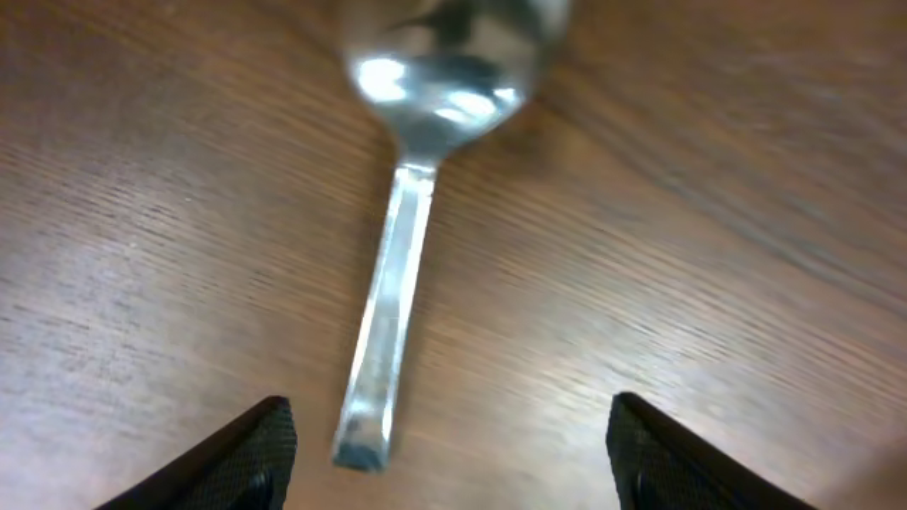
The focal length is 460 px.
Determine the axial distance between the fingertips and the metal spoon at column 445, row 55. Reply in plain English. About 27 mm.
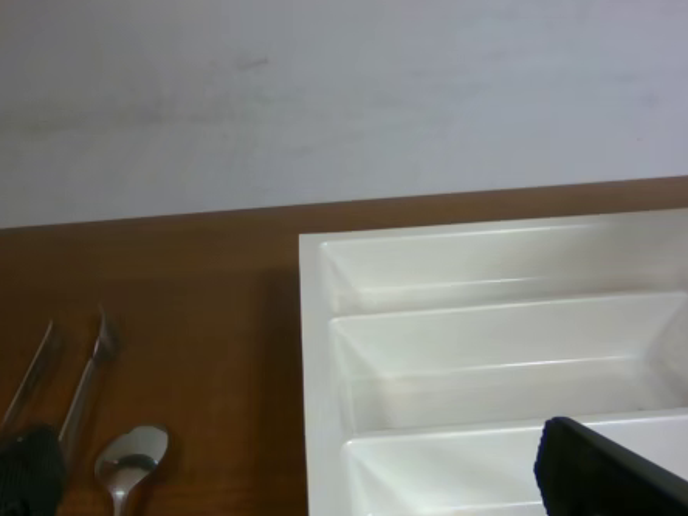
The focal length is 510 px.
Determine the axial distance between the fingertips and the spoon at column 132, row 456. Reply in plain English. About 153 mm.
